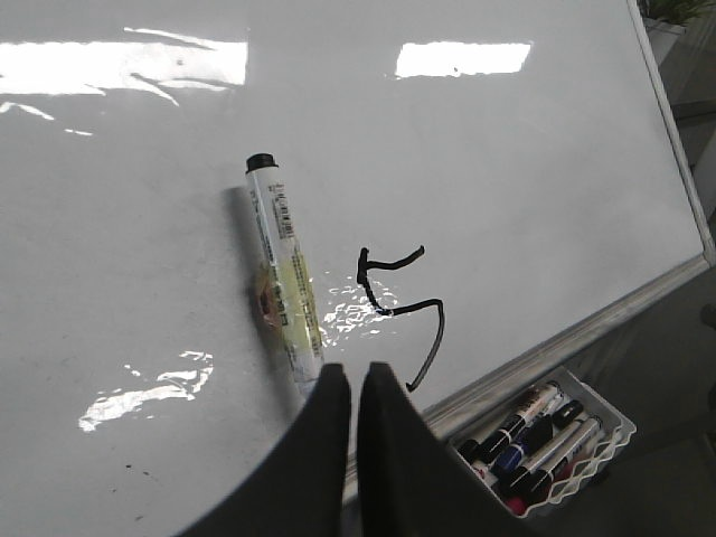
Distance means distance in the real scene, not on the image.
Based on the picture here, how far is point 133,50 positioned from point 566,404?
1.747 feet

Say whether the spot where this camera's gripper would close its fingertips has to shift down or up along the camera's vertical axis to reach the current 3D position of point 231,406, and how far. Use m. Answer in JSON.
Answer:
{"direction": "down", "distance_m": 0.039}

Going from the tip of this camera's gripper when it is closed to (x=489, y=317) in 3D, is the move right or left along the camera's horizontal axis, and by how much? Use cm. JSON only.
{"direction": "right", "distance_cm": 8.8}

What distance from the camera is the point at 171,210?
0.818ft

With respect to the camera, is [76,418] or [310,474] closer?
[310,474]

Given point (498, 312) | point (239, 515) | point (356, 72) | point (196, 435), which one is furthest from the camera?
point (498, 312)

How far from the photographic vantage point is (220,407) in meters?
0.247

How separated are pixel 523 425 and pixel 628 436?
0.538ft

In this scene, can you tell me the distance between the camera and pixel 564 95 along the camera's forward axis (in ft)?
1.559

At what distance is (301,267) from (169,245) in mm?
59

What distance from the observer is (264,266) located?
26.9cm

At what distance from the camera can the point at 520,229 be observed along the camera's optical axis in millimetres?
405

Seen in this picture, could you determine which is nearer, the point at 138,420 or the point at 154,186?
the point at 138,420

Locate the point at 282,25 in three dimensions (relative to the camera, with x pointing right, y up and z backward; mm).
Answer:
(-42, 122, -306)

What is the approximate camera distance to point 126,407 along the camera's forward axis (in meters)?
0.224

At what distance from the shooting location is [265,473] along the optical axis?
74 millimetres

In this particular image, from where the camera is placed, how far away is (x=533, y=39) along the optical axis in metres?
0.458

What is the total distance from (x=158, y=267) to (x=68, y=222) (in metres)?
0.039

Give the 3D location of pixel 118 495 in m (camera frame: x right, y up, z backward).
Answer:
(-0.094, -0.097, -0.217)

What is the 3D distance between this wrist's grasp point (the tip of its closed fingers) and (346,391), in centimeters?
1.8

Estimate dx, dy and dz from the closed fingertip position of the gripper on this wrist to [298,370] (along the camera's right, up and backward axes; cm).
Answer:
(-2.7, -2.4, -13.8)

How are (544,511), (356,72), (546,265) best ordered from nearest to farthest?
(356,72)
(546,265)
(544,511)

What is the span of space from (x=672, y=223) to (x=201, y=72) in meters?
0.492

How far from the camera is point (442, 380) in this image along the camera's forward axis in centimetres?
33.2

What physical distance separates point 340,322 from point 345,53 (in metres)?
0.160

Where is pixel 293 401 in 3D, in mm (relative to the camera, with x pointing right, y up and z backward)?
(-32, -75, -269)

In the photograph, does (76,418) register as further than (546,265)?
No
